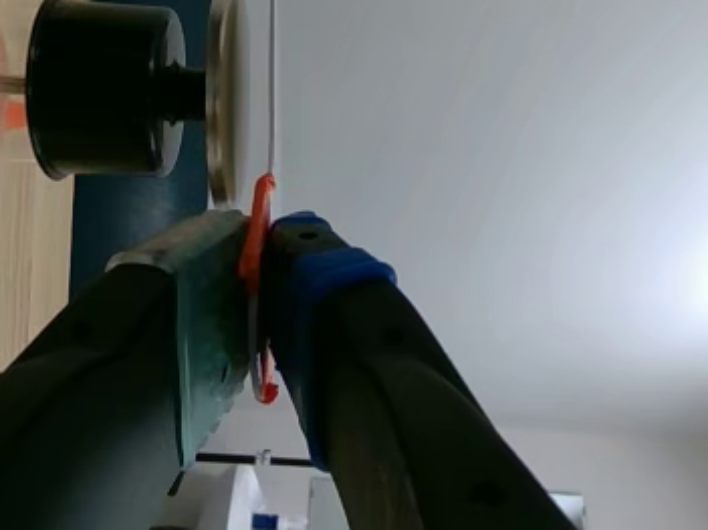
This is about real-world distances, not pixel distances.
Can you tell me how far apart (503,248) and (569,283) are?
0.21m

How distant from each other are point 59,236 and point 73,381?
464 millimetres

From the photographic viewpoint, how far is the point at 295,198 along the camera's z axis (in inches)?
60.65

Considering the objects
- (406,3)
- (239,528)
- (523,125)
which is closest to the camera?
(406,3)

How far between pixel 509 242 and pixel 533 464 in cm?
111.3

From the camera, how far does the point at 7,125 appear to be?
0.15 metres

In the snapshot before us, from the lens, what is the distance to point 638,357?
2054mm

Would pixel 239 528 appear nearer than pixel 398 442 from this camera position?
No

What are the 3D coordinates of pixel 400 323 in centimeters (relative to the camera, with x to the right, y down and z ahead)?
(0.6, 0.7, 9.7)

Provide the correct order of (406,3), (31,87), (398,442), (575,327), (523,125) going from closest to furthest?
(398,442) < (31,87) < (406,3) < (523,125) < (575,327)

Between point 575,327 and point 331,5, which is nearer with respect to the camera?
point 331,5

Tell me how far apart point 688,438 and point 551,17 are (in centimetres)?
183.7

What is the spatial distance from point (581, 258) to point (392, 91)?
63.2 centimetres

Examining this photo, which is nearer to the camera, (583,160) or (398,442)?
(398,442)

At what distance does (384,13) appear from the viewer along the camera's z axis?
113.6 cm

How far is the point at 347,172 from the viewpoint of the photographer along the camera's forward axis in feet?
4.79

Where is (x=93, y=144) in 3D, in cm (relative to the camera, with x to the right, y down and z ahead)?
(-5.1, -2.4, 15.3)

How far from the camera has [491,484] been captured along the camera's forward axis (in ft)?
0.23

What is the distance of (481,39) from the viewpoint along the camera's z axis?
117.0cm

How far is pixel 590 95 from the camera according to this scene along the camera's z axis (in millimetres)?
1260

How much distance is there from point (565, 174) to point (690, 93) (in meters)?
0.27

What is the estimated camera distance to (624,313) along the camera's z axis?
1.86 m

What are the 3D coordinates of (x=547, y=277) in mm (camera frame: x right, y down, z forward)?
(422, 25, 1740)
